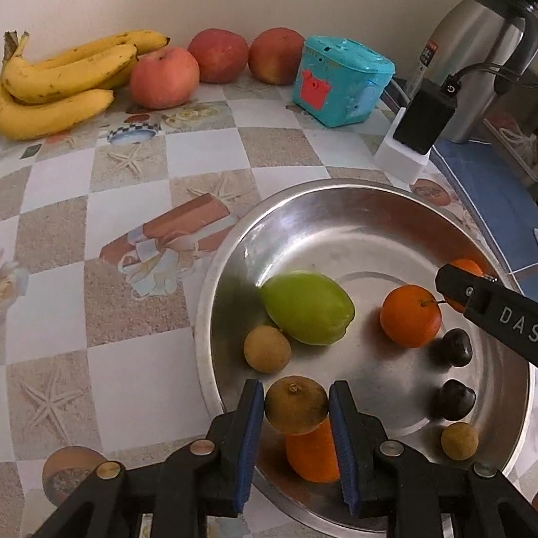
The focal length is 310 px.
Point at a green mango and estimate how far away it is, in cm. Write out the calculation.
Pixel: (308, 304)
Edge pixels: (278, 275), (341, 338)
Size in the image = sqrt((341 - 278)^2 + (338 - 275)^2) = 89 px
Real size: about 4.9 cm
Distance from the camera = focal length * real size / size in the image = 310 * 4.9 / 89 = 17.1 cm
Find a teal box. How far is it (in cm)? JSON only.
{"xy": [342, 79], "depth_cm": 23.6}
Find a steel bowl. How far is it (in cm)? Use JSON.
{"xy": [373, 238], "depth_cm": 23.1}
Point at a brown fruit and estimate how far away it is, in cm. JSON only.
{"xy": [297, 406], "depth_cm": 12.3}
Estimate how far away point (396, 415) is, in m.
0.181
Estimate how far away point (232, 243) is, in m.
0.167
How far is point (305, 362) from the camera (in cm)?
18.2
